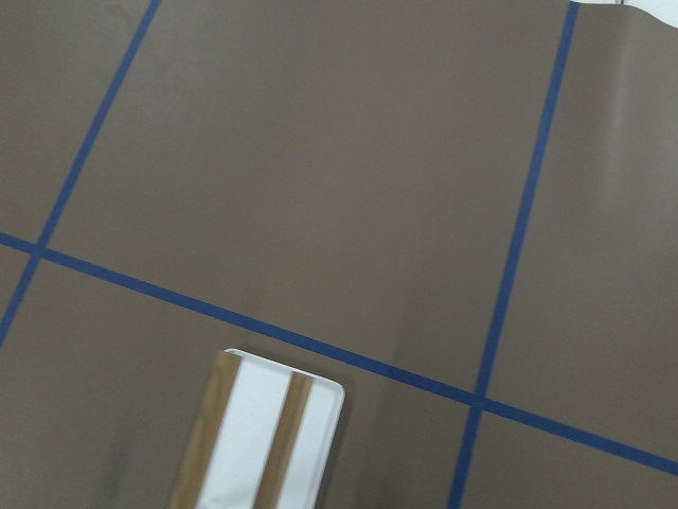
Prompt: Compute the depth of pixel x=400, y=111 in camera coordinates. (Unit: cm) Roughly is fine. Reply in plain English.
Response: In this image, the depth of pixel x=400, y=111 is roughly 46 cm.

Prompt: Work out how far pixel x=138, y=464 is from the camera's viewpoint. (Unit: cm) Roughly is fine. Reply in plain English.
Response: In this image, the depth of pixel x=138, y=464 is roughly 40 cm.

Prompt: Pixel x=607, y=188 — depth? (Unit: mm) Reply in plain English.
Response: In camera coordinates, pixel x=607, y=188 has a depth of 440 mm.

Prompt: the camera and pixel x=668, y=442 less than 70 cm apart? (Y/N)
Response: Y

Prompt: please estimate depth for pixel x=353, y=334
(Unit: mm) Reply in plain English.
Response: From the viewpoint of this photo, pixel x=353, y=334 is 417 mm away.

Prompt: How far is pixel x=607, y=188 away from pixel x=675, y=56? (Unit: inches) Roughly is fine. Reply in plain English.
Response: From pixel x=607, y=188 to pixel x=675, y=56 it is 6 in.

